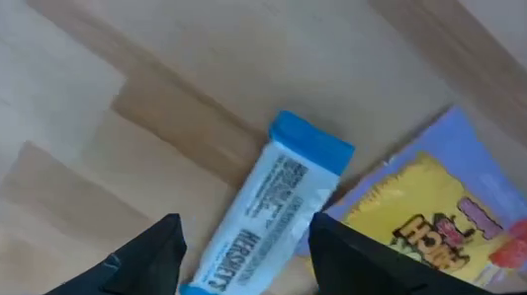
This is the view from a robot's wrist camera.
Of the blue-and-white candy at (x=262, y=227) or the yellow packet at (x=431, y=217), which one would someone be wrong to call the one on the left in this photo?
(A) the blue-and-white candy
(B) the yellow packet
(B)
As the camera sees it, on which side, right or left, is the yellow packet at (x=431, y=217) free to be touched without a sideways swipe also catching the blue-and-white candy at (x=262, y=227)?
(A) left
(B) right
(B)
